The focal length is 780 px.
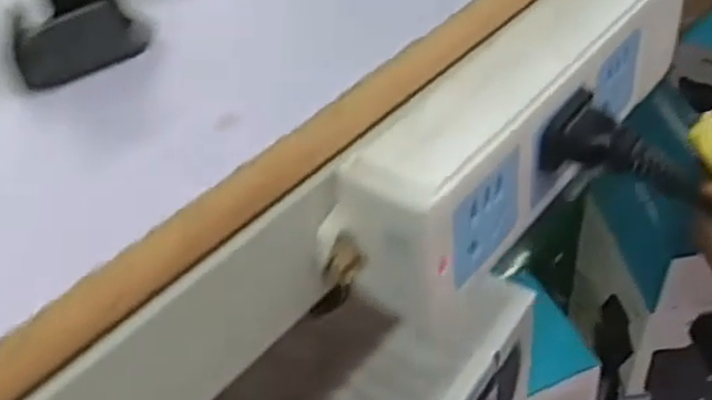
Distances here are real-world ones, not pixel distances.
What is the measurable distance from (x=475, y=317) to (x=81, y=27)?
322 millimetres

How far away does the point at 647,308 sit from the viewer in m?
0.603

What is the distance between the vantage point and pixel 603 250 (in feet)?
2.226

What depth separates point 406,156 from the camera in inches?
8.09

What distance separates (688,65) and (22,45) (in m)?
0.895

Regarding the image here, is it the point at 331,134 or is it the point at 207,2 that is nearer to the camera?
the point at 331,134

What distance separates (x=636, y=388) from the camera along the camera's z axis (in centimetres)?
67.7

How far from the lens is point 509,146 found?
215 mm

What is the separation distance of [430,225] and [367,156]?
0.026 meters

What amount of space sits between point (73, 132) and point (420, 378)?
0.930ft

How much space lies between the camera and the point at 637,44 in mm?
266

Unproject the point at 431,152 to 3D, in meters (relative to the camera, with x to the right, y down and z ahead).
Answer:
(0.021, -0.013, 0.206)

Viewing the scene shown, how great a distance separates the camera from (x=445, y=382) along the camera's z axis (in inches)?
17.69

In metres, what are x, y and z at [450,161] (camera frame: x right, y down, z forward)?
(0.025, -0.010, 0.202)

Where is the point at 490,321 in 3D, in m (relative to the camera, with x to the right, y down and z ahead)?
(0.085, 0.076, 0.478)

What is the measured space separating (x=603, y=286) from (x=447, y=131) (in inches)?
20.88

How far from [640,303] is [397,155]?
1.539 ft

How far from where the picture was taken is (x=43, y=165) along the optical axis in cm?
22.1

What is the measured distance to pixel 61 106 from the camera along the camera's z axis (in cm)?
22.6
